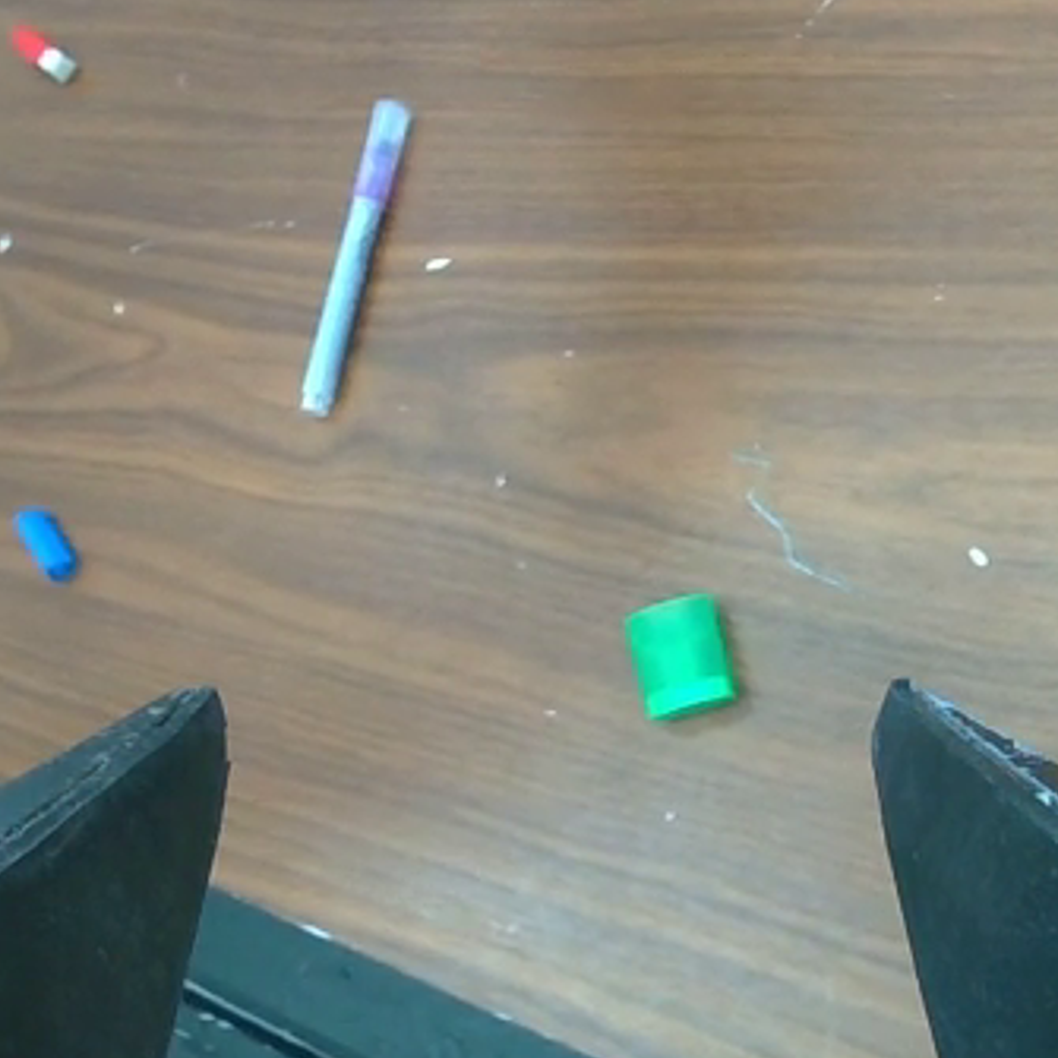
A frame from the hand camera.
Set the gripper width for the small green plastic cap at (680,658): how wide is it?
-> 1.0 in.
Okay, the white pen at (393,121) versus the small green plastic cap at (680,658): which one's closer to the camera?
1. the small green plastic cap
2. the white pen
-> 1. the small green plastic cap
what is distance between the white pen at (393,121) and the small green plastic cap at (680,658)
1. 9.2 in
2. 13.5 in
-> 1. 9.2 in
